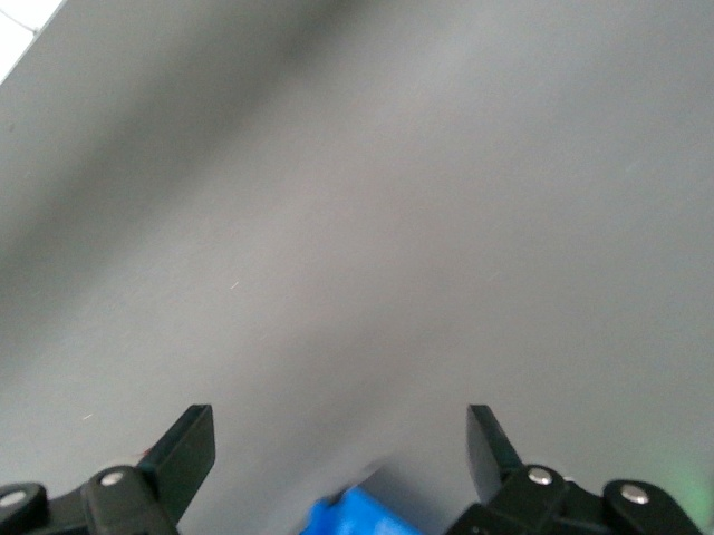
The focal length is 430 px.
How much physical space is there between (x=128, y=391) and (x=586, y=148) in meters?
0.603

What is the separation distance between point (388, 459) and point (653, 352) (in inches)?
13.84

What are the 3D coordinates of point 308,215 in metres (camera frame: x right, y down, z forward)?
(-0.057, -0.059, 0.476)

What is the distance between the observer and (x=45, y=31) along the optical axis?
0.423m

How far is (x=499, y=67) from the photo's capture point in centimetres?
44.3

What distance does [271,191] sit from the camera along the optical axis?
1.541 feet

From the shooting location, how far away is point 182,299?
0.499m

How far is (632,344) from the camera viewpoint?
51.8 cm

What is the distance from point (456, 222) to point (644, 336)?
0.893ft

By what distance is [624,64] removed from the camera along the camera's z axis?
44.1 cm

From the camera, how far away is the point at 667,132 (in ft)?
1.502

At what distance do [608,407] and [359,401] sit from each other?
0.312 metres

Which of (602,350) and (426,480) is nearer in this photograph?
(602,350)

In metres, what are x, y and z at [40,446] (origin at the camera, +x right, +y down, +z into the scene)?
(-0.400, 0.222, 0.536)

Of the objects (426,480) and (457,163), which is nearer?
(457,163)

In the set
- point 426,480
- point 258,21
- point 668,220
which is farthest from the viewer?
point 426,480

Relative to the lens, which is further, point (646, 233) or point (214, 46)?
point (646, 233)

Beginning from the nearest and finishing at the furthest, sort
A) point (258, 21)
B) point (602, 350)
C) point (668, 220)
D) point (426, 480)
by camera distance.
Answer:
point (258, 21), point (668, 220), point (602, 350), point (426, 480)

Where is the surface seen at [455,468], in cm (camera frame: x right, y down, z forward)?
(12.3, 25.7, 55.3)

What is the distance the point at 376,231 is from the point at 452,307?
12.6cm

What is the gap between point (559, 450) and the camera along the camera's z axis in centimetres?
55.1

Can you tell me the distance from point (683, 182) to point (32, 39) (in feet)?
2.280

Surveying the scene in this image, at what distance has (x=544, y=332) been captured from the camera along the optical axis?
0.516m
